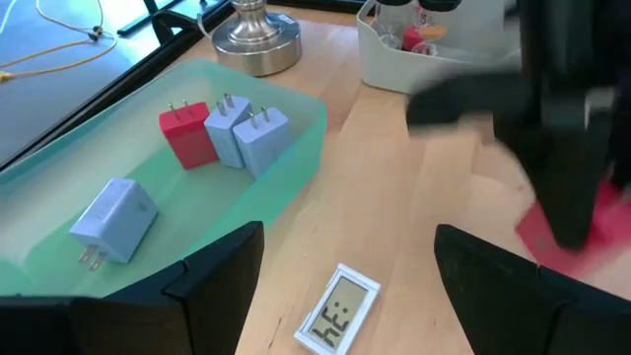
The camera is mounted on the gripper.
1. Would a sideways shift to the camera's right take the gripper toward or away from the pale blue block at column 263, row 141?
away from
2. Counting everything to the gripper's left as seen by the camera, is the pale blue block at column 263, row 141 one of the things counted?
yes
3. Which image direction, right or left, takes a centred tool toward the translucent green plastic tray at column 209, row 197?
left
